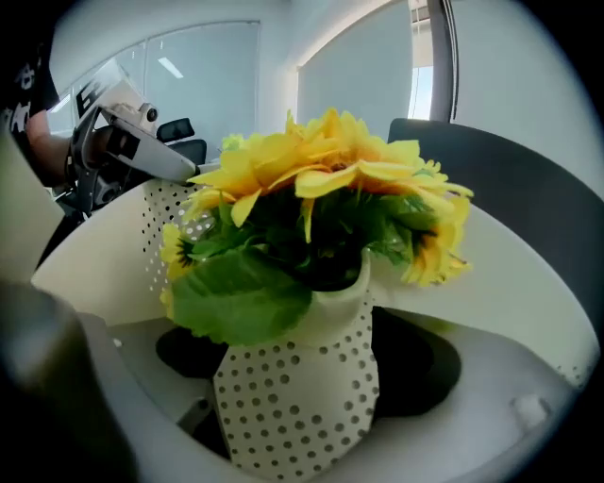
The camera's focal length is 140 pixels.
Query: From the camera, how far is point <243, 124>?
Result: Depth: 1146 millimetres.
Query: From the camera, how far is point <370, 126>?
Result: I'd say 509 millimetres.
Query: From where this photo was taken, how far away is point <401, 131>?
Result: Somewhere near 239 millimetres.
